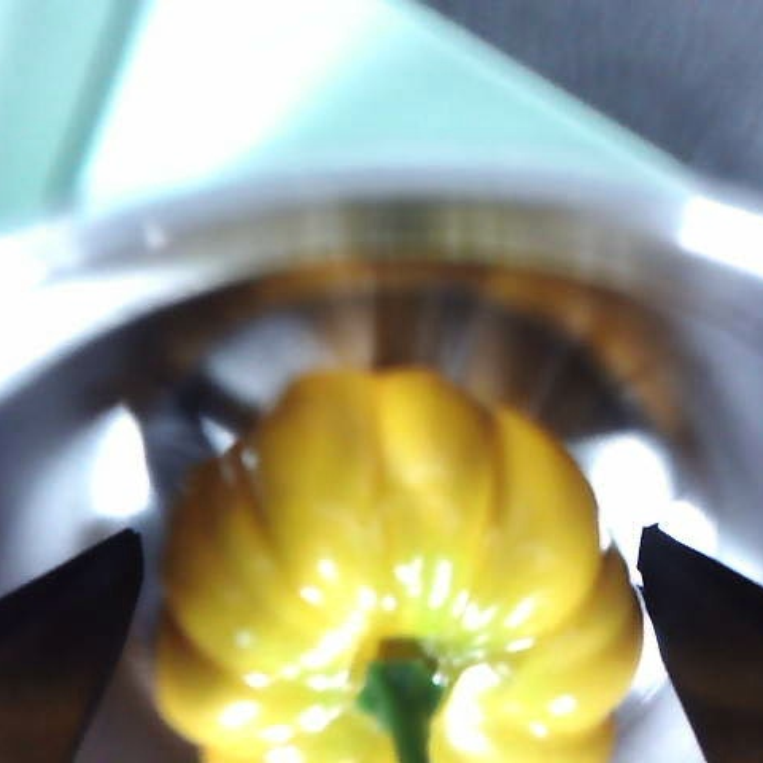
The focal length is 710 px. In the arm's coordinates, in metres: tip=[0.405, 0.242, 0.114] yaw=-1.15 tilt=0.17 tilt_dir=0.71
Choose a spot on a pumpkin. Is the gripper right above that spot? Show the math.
Pumpkin: pixel (401, 557)
Where the gripper would land: (395, 551)
Error right in the picture ≈ 0.001 m
Error up in the picture ≈ 0.013 m
Picture right, in the arm's axes = (cos(yaw), sin(yaw)) = (cos(-1.15), sin(-1.15)) = (0.408, -0.913)
Picture up, in the arm's axes = (-sin(yaw), cos(yaw)) = (0.913, 0.408)
Move = error right · picture right + error up · picture up = 0.001 · (0.408, -0.913) + 0.013 · (0.913, 0.408) = (0.012, 0.004) m
Target = tip + move = (0.405, 0.242) + (0.012, 0.004) = (0.417, 0.246) m
Distance to move = √(0.012² + 0.004²) = 0.013 m
Lined up (within 0.02 m)? 0.013 < 0.02, so yes
